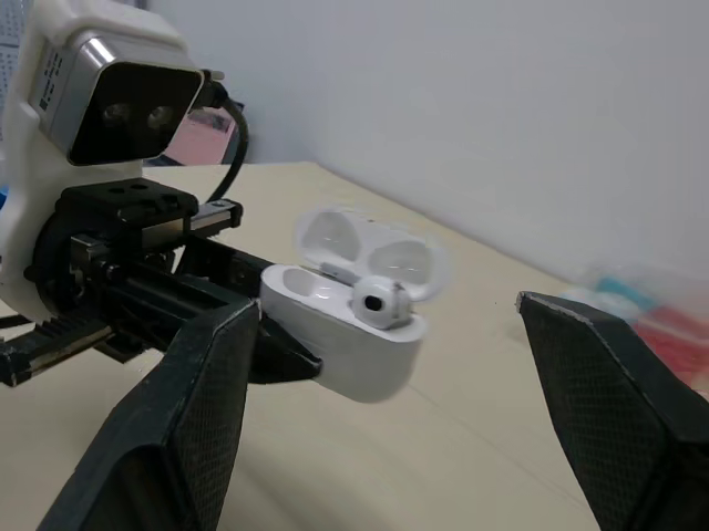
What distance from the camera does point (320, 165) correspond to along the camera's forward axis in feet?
2.791

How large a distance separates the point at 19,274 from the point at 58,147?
50 millimetres

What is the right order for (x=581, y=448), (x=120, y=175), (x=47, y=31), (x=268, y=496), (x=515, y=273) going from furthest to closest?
(x=515, y=273), (x=268, y=496), (x=120, y=175), (x=47, y=31), (x=581, y=448)

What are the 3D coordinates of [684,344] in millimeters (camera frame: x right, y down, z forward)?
(342, 79, 445)

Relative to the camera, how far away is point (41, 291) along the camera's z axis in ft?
0.475

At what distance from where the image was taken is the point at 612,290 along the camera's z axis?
552mm

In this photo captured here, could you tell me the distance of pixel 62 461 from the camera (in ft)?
0.735

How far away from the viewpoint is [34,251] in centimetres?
14.6

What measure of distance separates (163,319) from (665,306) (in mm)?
571

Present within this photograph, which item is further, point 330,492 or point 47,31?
point 330,492

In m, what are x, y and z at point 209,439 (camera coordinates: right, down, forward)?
(-0.023, 0.027, 0.069)

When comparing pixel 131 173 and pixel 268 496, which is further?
pixel 268 496

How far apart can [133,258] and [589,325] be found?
135mm

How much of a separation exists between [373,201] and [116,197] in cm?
64.3

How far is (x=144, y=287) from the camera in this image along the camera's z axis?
0.138m

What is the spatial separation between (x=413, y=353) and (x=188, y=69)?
119mm

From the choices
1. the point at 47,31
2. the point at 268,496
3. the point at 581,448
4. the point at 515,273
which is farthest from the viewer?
the point at 515,273

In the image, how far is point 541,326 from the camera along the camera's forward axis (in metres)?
0.092

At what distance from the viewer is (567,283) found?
59.1 cm

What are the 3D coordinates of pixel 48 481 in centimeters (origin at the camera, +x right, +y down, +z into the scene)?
(-15.4, 10.6, 21.4)

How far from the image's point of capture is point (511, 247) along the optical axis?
0.650 m

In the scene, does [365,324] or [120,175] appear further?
[120,175]

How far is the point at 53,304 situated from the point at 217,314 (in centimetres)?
9.7
